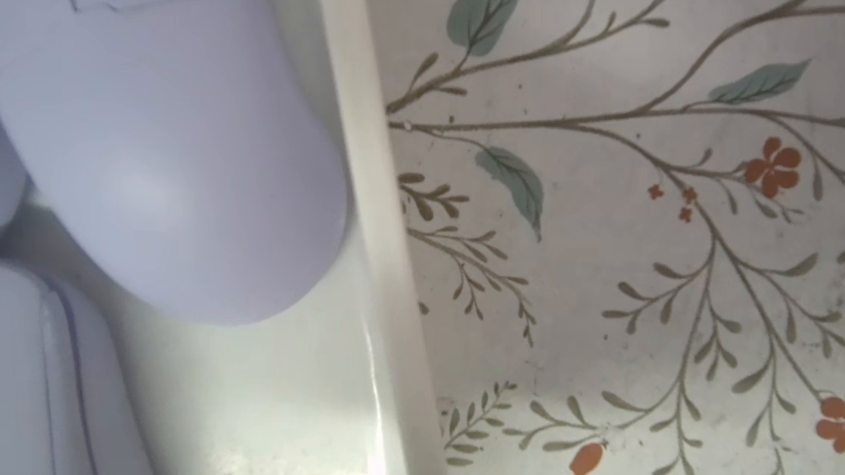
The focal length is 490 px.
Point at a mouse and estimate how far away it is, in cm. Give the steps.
Pixel: (175, 144)
Opposite edges: (3, 123), (270, 10)
Size in the image = sqrt((270 - 3)^2 + (123 - 10)^2) = 290 px
Actual size: about 5.6 cm
Depth = focal length * actual size / size in the image = 490 * 5.6 / 290 = 9.5 cm
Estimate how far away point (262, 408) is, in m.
0.130
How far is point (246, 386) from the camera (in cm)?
12.9
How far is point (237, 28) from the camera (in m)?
0.100
